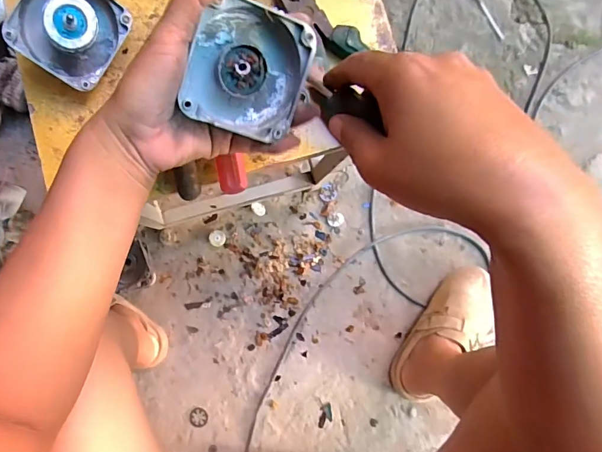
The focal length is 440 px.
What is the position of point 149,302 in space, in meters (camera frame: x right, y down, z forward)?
(-0.280, 0.141, 0.770)

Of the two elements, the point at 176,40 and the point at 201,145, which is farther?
the point at 201,145

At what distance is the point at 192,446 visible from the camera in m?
0.755

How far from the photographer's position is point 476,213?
0.691ft

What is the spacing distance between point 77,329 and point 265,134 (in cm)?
18.3

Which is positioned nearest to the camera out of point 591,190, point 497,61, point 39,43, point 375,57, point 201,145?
point 591,190

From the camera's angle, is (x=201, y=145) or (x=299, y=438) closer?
(x=201, y=145)

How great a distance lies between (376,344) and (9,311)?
649 mm

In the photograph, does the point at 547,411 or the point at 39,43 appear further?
the point at 39,43

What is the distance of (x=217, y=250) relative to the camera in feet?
2.574

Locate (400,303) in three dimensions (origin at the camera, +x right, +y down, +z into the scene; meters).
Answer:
(0.167, 0.136, 0.817)

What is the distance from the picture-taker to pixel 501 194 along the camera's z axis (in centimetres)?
20.3

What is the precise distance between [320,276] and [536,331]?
58.5 centimetres

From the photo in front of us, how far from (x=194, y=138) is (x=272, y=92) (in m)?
0.068

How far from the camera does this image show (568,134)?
0.862 meters

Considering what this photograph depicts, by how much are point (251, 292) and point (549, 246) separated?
629mm

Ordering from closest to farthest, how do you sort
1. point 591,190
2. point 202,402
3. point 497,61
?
1. point 591,190
2. point 202,402
3. point 497,61

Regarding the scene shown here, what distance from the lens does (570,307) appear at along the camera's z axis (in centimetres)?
21.4

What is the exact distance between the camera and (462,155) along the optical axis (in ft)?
0.688

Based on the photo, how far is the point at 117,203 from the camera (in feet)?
0.885

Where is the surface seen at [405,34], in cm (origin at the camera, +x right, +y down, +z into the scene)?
(19.2, -36.7, 87.3)

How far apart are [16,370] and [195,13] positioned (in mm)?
241

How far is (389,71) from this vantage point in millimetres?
232
